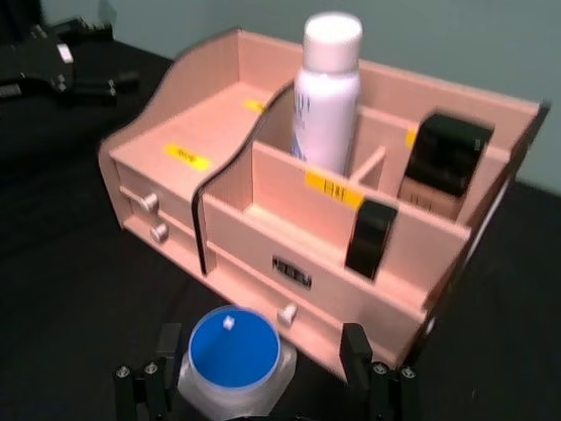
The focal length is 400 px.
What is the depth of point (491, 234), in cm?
36.5
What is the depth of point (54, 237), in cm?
37.8
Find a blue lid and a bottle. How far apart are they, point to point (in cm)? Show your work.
Blue lid: at (236, 355), depth: about 22.8 cm
Bottle: at (328, 81), depth: about 24.6 cm
Difference across the image: about 17.3 cm
Depth difference = 24.6 - 22.8 = 1.8 cm
Distance = sqrt(difference across the image^2 + depth difference^2) = sqrt(17.3^2 + 1.8^2) = 17.4 cm
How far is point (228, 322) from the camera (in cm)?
24.3
